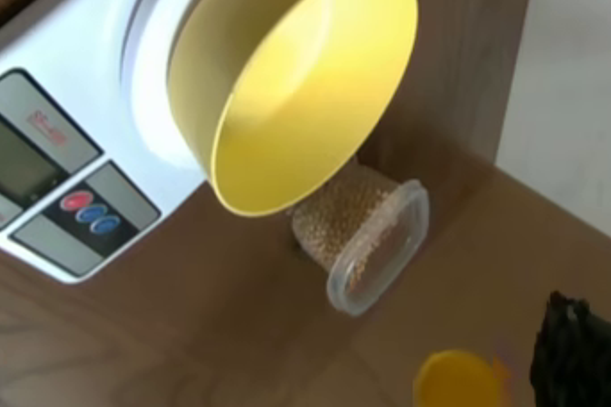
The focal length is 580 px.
Along the tool axis, the scale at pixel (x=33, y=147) sits beyond the tool tip by 13.3 centimeters.
The approach-axis offset between the TCP and the yellow scoop at pixel (x=329, y=50) is 19.8 centimeters.
The side-to-side move that centers the gripper on the scale is 9.3 centimeters to the left.
The side of the gripper that the yellow scoop at pixel (x=329, y=50) is on is the right.
